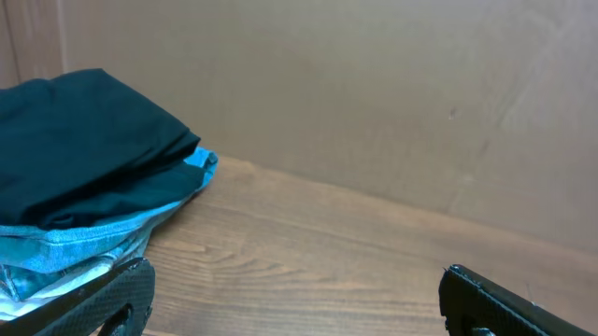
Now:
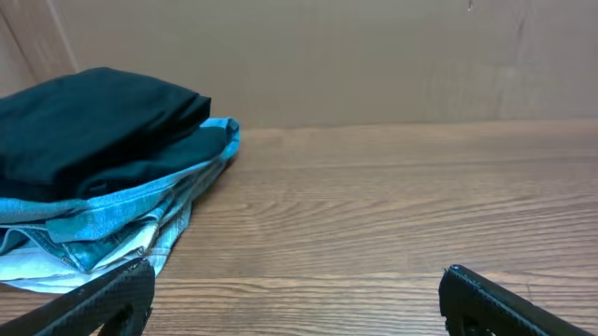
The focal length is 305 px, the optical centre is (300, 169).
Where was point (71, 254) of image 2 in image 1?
[9, 279]
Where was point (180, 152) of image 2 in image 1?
[156, 189]
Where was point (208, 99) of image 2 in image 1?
[198, 139]
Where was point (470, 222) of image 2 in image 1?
[401, 321]
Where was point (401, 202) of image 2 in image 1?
[347, 283]
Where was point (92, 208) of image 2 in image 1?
[50, 241]
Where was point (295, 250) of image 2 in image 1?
[241, 315]
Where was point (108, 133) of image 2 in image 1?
[91, 167]
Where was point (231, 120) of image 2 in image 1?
[211, 154]
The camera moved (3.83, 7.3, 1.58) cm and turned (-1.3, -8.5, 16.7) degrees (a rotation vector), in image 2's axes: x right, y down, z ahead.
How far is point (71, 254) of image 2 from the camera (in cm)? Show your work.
Match in image 1: (9, 279)
Lens distortion: small
Corrected for the turn = (9, 279) rotated by (1.3, 8.5, -16.7) degrees = (123, 324)
Shift in y = 324 - 254 = 70 px
Pixels from centre = 324 - 169 = 155 px
Depth = (focal length · move down - pixels from centre · move ahead) / shift = (305 · 7.3 - 155 · 1.58) / 70 = (2226.5 - 244.9) / 70 = 1981.6 / 70 = 28.3 cm
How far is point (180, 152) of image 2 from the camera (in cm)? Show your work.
Match in image 1: (156, 189)
Lens distortion: small
Corrected for the turn = (156, 189) rotated by (1.3, 8.5, -16.7) degrees = (218, 213)
Shift in y = 213 - 152 = 61 px
Pixels from centre = 213 - 169 = 44 px
Depth = (focal length · move down - pixels from centre · move ahead) / shift = (305 · 7.3 - 44 · 1.58) / 61 = (2226.5 - 69.52) / 61 = 2156.98 / 61 = 35.4 cm
